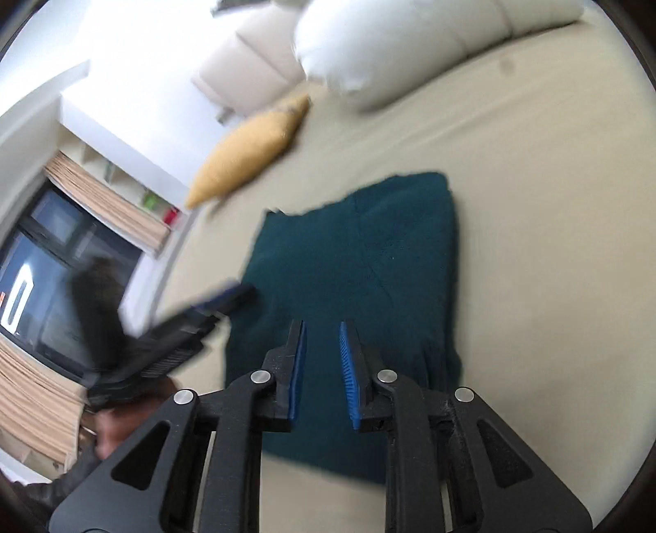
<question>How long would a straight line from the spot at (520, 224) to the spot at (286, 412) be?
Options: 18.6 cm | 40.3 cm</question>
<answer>18.6 cm</answer>
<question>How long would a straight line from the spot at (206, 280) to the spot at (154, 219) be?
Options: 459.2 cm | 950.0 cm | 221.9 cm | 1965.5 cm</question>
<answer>221.9 cm</answer>
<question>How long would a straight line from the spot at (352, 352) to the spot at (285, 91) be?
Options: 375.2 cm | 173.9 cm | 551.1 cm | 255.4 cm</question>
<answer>173.9 cm</answer>
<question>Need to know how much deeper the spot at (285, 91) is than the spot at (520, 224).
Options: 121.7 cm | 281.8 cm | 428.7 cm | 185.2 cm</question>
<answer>121.7 cm</answer>
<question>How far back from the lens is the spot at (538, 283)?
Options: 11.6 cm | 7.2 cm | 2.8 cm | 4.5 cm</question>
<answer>11.6 cm</answer>
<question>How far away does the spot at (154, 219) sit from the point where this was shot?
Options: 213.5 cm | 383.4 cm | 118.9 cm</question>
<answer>213.5 cm</answer>
